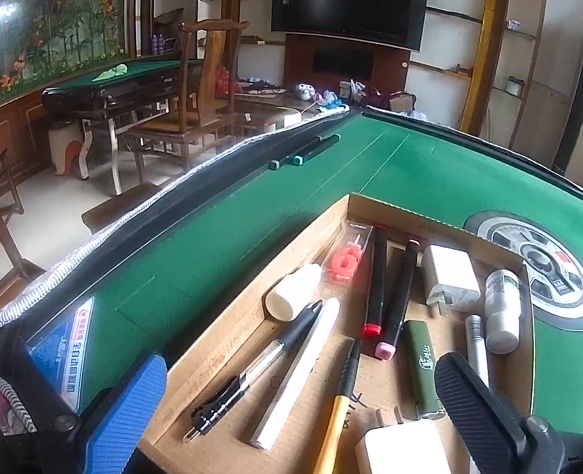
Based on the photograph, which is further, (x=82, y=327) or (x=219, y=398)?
(x=82, y=327)

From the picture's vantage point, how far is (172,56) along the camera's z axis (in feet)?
8.109

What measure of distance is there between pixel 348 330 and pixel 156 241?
0.187 metres

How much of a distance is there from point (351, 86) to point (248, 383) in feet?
8.407

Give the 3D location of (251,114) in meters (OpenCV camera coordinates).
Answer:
(-0.220, -0.676, 1.699)

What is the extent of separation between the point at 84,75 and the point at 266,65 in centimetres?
159.1

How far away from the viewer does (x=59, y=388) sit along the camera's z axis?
0.505ft

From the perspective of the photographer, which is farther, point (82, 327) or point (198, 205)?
point (198, 205)

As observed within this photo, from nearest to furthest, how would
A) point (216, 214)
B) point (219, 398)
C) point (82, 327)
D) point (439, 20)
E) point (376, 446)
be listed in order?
point (376, 446) → point (219, 398) → point (82, 327) → point (216, 214) → point (439, 20)

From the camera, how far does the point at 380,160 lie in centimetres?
47.2

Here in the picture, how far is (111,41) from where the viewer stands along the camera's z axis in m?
2.348

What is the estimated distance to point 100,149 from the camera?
177.9 cm

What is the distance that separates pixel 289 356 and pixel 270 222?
0.155 meters

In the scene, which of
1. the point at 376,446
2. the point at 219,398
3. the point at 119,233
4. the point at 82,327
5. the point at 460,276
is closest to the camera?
the point at 376,446

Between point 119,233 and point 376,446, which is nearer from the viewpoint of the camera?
point 376,446

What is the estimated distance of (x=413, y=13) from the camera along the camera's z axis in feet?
5.875

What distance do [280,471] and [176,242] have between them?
21.1 centimetres

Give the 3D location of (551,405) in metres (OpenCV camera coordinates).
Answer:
(0.190, 0.119, 0.156)

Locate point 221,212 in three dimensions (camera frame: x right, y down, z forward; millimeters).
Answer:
(-71, -25, 324)

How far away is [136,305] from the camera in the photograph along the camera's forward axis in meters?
0.219

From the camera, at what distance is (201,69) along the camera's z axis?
1288 mm

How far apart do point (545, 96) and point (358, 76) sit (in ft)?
4.749

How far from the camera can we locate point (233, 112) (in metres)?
1.594
